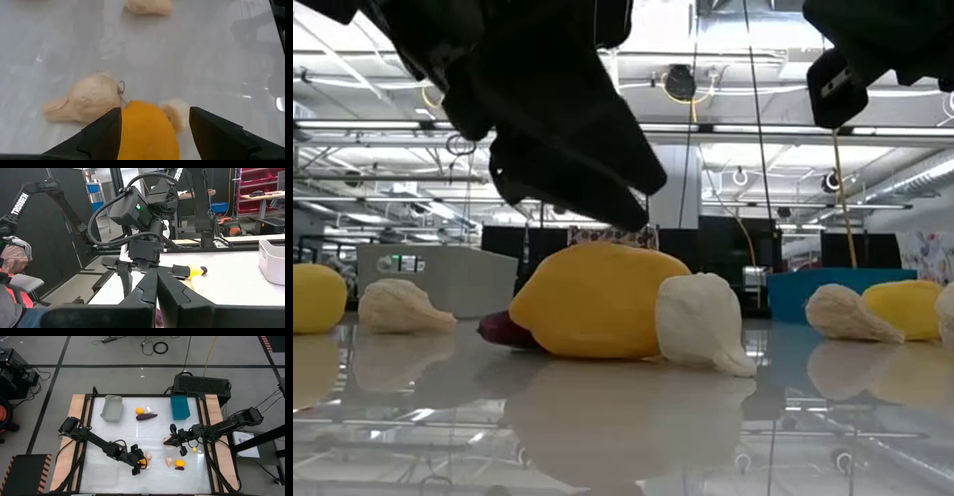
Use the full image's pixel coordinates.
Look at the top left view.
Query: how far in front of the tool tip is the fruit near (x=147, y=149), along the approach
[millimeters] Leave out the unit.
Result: 18
